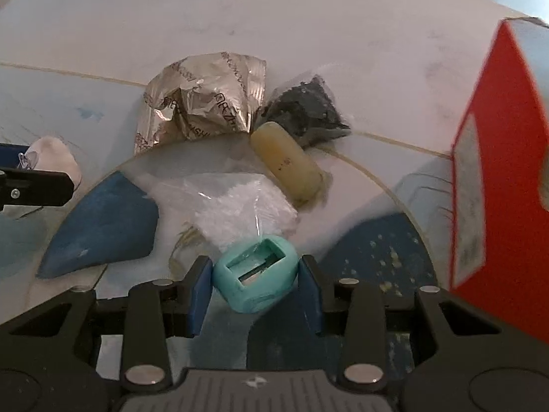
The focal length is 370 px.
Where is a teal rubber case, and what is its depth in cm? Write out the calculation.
Pixel: (254, 274)
Endpoints: (237, 243), (279, 299)
Apparent size = sqrt((279 - 237)^2 + (299 - 243)^2) = 70 px
Physical size ≈ 2.6 cm
Distance from the camera = focal length * physical size / apparent size = 370 * 2.6 / 70 = 13.7 cm
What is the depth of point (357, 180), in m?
0.231
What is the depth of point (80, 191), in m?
0.243
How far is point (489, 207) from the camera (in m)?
0.153
